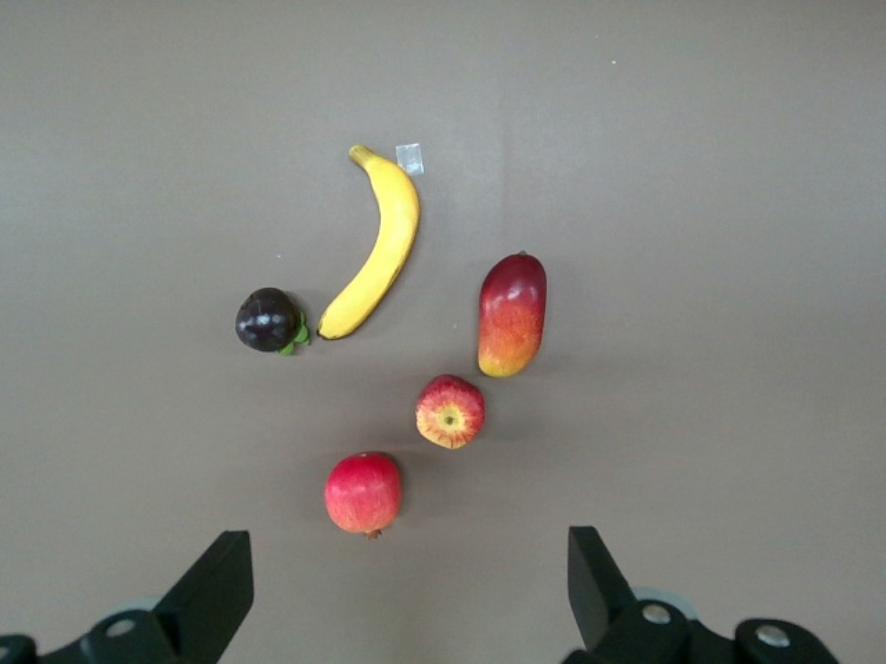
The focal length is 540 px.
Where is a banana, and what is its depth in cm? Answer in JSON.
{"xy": [362, 296], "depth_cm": 51.7}
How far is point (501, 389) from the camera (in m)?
0.564
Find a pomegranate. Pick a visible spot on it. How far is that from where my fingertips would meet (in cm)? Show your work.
Where the fingertips would meet: at (413, 540), depth ≈ 16.4 cm
Pomegranate: at (362, 494), depth ≈ 52.1 cm
Ahead = object depth - fingertip depth = 52.1 - 16.4 = 35.7 cm
Right of the fingertips ≈ -7.3 cm
Down from the fingertips ≈ 9.0 cm
Straight-line distance = √(ahead² + right² + down²) = √(35.7² + (-7.3)² + 9.0²) = 37.5 cm
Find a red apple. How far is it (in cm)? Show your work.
Position in the image: (450, 408)
Edges: (419, 396), (481, 427)
Size in pixels = √((481 - 419)² + (427 - 396)²) = 69 px
Physical size ≈ 6.6 cm
Depth = focal length × physical size / size in pixels = 540 × 6.6 / 69 = 51.7 cm
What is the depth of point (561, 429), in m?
0.570
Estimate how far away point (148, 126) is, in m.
0.526
